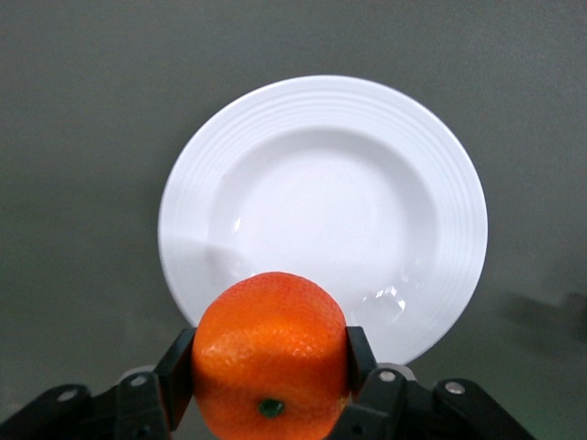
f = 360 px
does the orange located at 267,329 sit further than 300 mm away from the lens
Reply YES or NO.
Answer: NO
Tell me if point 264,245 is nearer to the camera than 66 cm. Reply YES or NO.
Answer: YES
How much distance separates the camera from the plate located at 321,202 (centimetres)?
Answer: 25.7 cm
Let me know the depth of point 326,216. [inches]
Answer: 10.2 in
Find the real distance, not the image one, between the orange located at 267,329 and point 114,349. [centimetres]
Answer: 23.9 cm
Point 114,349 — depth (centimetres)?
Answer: 30.7 cm
